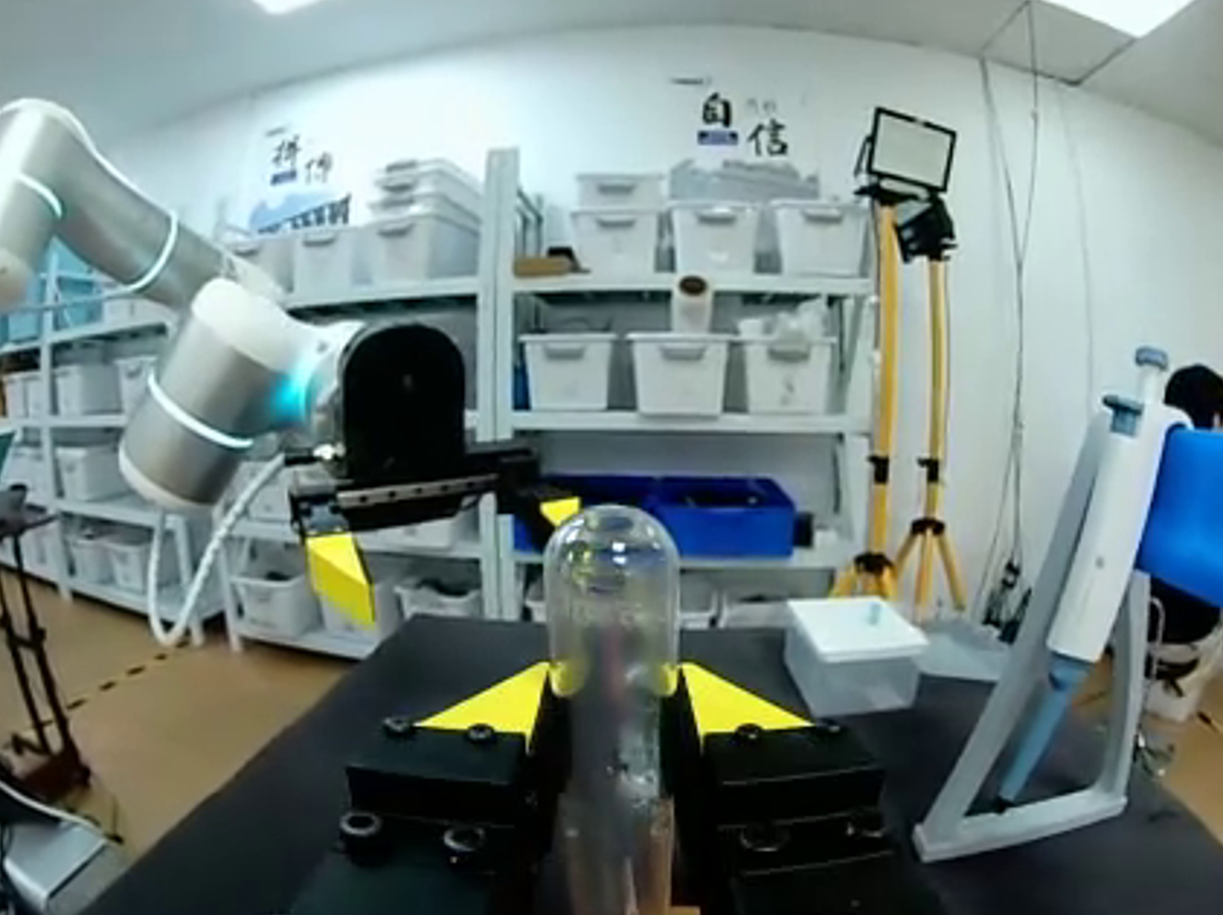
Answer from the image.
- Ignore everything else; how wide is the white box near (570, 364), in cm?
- 24.1 cm
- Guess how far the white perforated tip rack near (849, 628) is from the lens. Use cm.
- 51.0 cm
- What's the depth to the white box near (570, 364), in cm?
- 185.5 cm
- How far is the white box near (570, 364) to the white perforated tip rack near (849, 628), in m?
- 1.453 m
